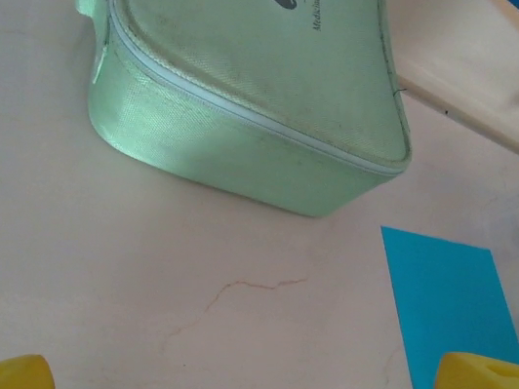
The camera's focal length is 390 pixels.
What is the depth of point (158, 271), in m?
0.25
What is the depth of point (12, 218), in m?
0.21
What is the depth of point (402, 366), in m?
0.33
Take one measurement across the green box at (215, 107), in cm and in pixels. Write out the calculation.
Real size ≈ 23.1 cm
Edge pixels: (89, 107), (403, 107)
Size in the image = 403 - 89 = 314 px
